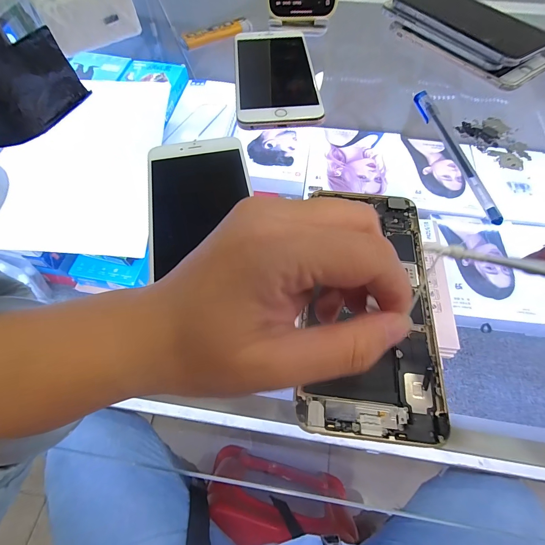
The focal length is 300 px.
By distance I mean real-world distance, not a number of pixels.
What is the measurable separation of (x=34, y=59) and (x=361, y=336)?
1.052ft

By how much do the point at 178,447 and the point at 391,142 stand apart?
0.930 m

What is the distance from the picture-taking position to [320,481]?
0.793 metres

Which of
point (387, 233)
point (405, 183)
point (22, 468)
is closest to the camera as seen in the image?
point (22, 468)

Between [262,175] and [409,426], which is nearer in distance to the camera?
[409,426]

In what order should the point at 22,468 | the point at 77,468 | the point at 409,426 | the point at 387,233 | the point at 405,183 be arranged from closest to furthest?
the point at 22,468 < the point at 409,426 < the point at 387,233 < the point at 77,468 < the point at 405,183

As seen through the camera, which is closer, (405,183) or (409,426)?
(409,426)

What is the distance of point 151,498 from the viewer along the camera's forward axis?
0.404 meters

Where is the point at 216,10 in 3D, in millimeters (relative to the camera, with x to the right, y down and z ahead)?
(-107, -496, 558)

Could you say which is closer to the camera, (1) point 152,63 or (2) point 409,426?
(2) point 409,426

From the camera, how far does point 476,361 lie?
1.411 feet

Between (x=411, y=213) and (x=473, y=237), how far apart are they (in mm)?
357

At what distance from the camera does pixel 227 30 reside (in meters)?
0.326

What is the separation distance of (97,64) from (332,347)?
66.4cm

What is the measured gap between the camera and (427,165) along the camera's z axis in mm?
556

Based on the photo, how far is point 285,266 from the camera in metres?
0.089

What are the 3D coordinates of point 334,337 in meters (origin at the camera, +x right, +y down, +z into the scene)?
(0.021, 0.022, 0.101)

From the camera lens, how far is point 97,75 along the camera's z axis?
51.0 cm

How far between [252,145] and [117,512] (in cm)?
59.7

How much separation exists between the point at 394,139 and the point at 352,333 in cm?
58.4

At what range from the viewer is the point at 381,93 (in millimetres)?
597

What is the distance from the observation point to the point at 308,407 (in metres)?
0.149

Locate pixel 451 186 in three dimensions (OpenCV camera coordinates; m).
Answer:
(0.319, -0.153, 0.527)
